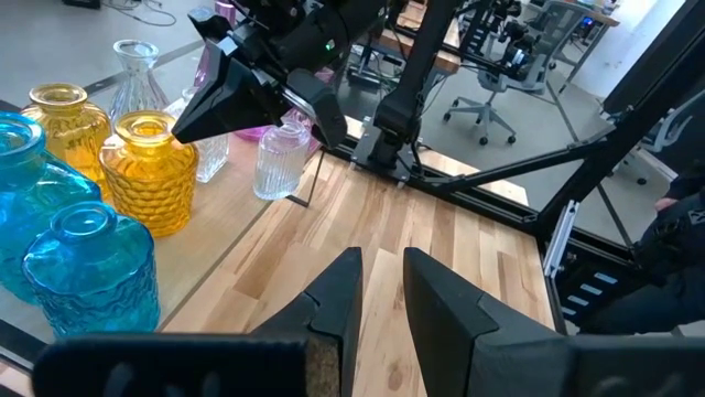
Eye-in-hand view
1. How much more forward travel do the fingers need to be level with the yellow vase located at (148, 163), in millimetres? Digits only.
170
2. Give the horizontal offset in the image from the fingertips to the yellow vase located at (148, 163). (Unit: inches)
6.7 left
